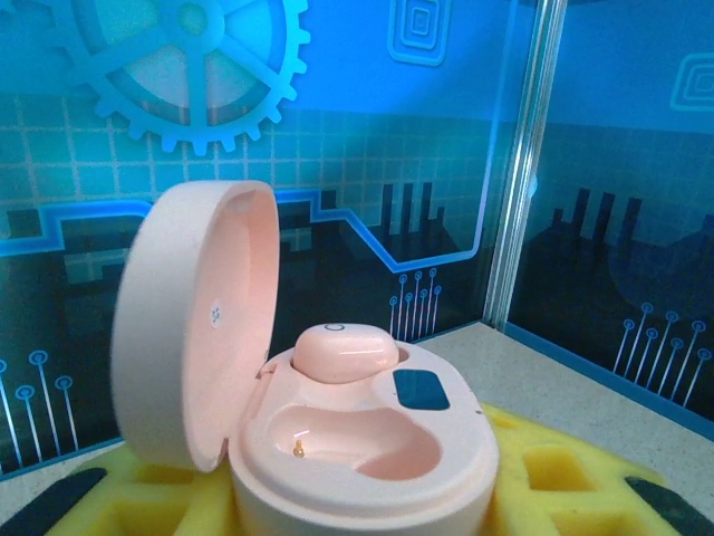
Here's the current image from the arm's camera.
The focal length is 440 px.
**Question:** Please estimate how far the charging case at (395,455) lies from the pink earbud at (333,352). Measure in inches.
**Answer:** 0.9 inches

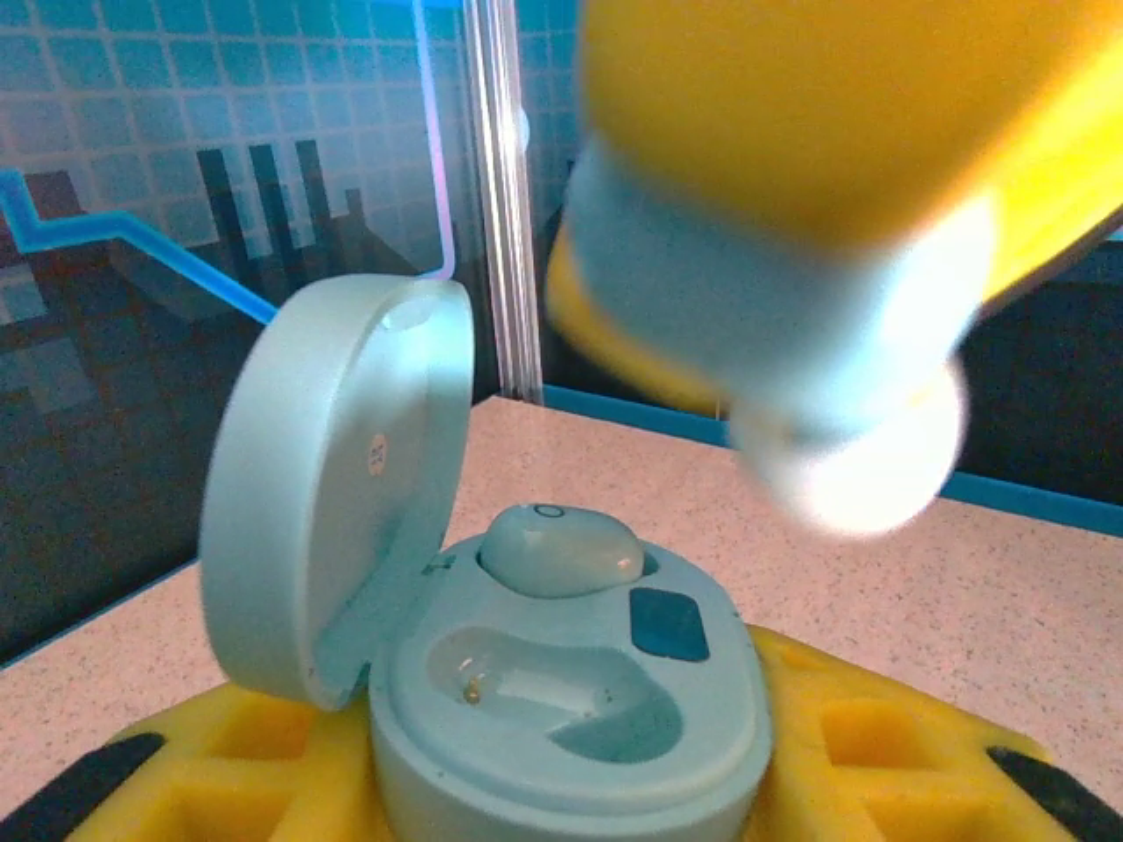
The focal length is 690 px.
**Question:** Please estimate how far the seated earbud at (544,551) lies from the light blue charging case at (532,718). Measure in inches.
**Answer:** 0.9 inches

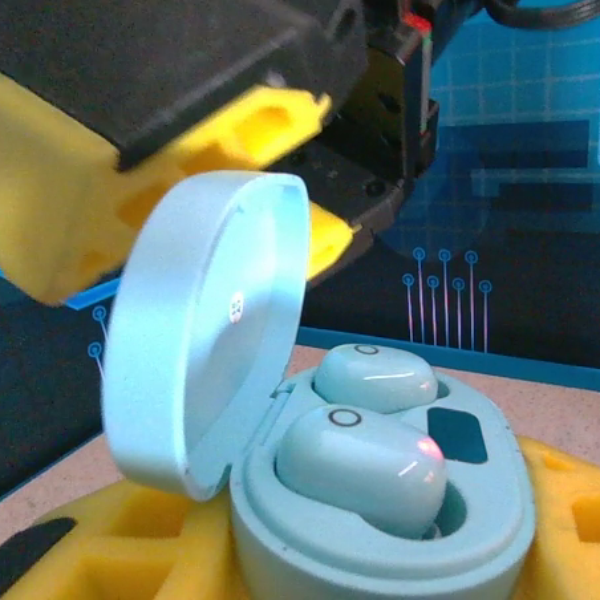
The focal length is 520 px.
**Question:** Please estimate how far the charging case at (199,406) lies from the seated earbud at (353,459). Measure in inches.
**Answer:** 0.9 inches

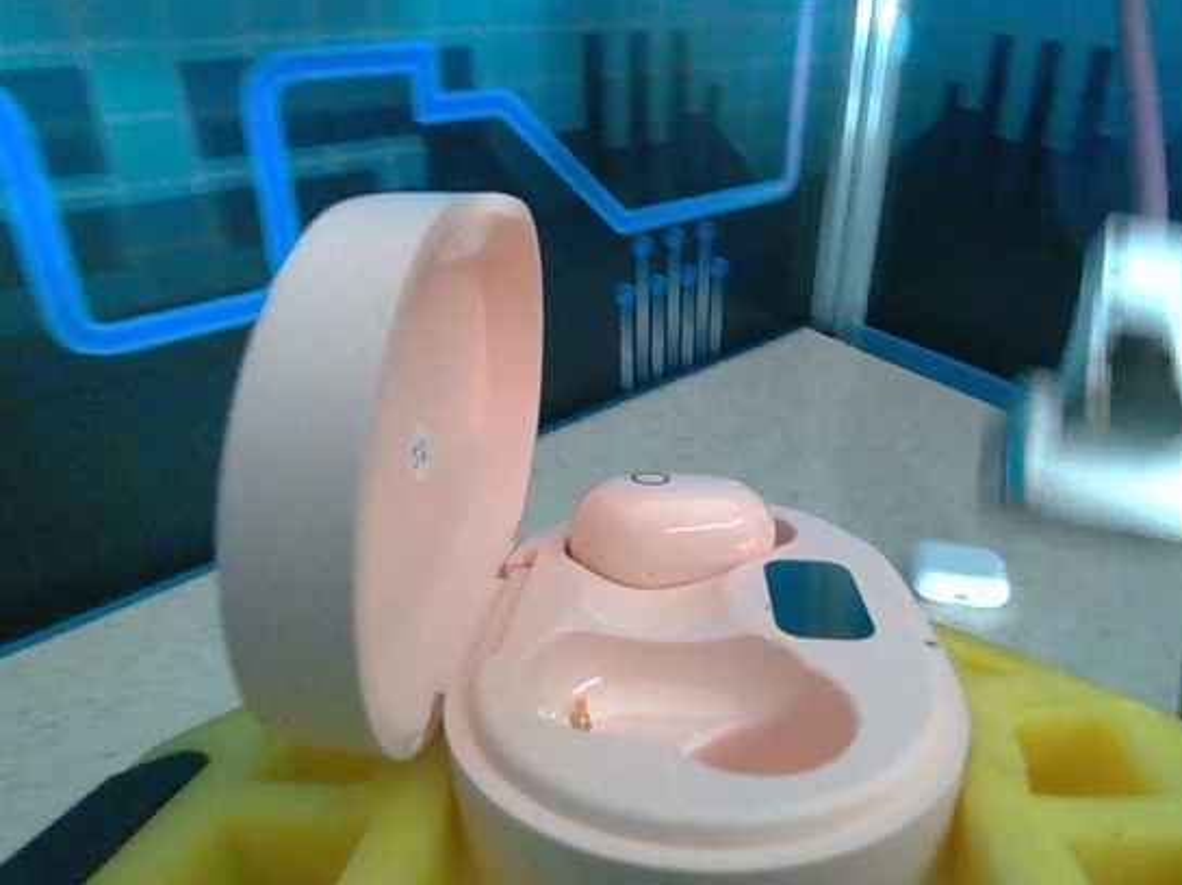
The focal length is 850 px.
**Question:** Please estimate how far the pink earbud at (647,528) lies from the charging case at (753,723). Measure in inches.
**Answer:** 0.9 inches

